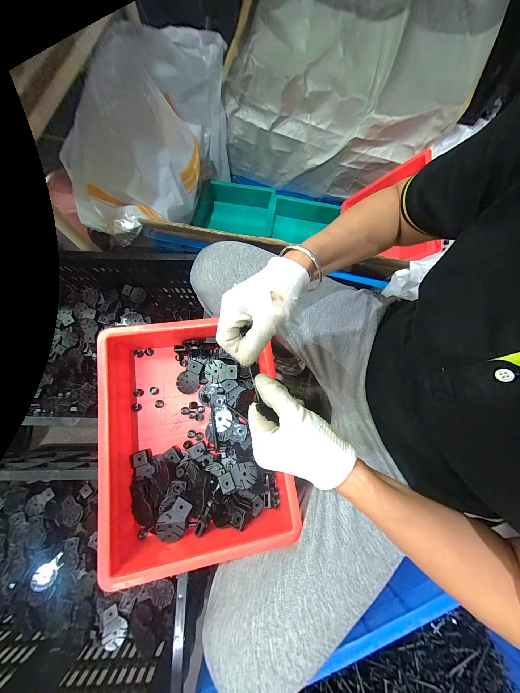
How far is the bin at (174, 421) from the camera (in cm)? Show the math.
Endpoints: (198, 320), (198, 569)
Physical size ≈ 40.4 cm
Size in the image = 569 - 320 = 249 px
Focal length ≈ 230 px
Depth = focal length * physical size / size in the image = 230 * 40.4 / 249 = 37.3 cm
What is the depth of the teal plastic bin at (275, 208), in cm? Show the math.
Endpoints: (199, 193), (337, 216)
Physical size ≈ 53.5 cm
Size in the image = sqrt((337 - 199)^2 + (216 - 193)^2) = 140 px
Depth = focal length * physical size / size in the image = 230 * 53.5 / 140 = 87.9 cm
